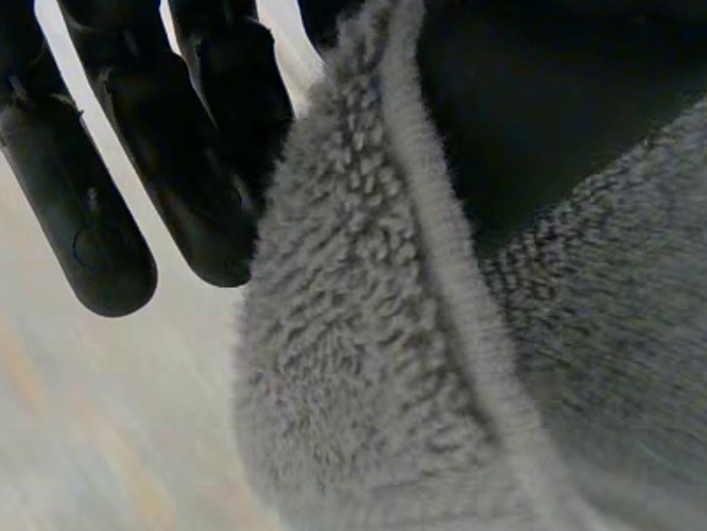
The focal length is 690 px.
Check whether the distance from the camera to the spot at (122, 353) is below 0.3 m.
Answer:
no
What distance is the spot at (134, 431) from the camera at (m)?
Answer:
0.539 m
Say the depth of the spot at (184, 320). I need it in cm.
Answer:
57.3 cm
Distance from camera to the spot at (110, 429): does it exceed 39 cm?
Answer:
yes
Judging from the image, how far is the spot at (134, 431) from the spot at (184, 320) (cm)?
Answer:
9.9 cm
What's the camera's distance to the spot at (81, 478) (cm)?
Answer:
52.3 cm
